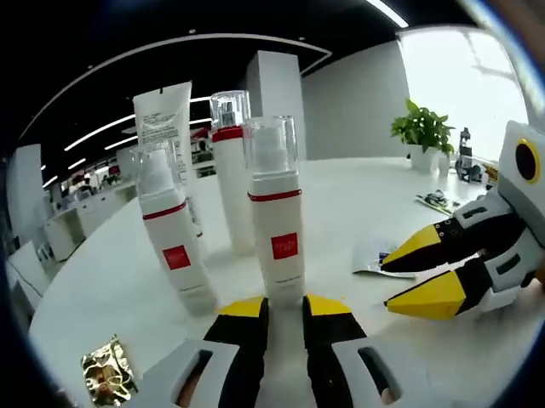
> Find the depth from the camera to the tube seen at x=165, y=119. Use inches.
4.8 inches
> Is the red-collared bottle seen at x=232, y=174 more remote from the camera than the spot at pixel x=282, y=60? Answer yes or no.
no
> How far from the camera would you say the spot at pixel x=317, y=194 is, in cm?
37.6 centimeters
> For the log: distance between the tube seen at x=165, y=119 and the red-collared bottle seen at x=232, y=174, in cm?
8.6 centimeters
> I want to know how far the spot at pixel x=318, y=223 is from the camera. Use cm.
24.7 centimeters
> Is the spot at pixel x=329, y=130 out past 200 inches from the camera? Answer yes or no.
no
